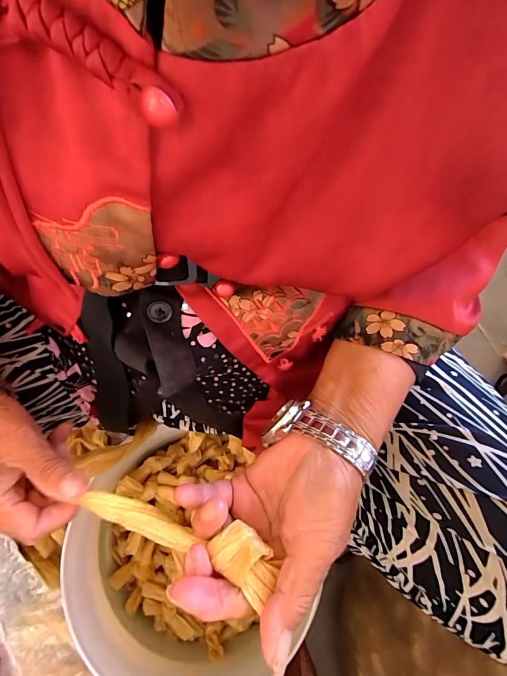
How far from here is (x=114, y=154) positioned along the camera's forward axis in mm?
123

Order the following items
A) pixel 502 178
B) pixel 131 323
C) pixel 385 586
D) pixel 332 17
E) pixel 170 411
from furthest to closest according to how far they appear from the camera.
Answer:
pixel 385 586 → pixel 170 411 → pixel 131 323 → pixel 502 178 → pixel 332 17

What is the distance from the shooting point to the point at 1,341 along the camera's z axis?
12.17 inches

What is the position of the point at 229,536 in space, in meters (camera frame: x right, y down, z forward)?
(-0.014, 0.114, 0.204)

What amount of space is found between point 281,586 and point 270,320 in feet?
0.491

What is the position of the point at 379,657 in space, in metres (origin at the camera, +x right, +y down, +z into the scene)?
(0.150, 0.379, 0.419)

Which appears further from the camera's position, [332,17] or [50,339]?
[50,339]

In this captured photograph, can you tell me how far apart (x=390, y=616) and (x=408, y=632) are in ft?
0.119

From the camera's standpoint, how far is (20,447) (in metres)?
0.234

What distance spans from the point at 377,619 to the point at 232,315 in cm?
45.3

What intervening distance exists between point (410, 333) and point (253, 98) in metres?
0.177

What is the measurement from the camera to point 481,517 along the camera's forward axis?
0.716 feet

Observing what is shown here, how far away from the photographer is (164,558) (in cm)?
44.6

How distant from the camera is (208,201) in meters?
0.140

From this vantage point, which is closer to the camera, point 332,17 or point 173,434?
point 332,17

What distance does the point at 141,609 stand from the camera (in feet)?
1.413

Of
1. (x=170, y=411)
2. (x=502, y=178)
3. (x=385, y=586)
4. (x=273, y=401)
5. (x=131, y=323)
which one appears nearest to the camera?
(x=502, y=178)

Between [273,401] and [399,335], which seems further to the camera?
[273,401]

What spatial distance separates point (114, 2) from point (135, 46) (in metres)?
0.011

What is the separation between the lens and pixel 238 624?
1.322ft

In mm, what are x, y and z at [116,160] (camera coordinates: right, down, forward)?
(-48, -62, 124)

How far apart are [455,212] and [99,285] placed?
185 mm

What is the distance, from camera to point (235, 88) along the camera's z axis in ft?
0.340
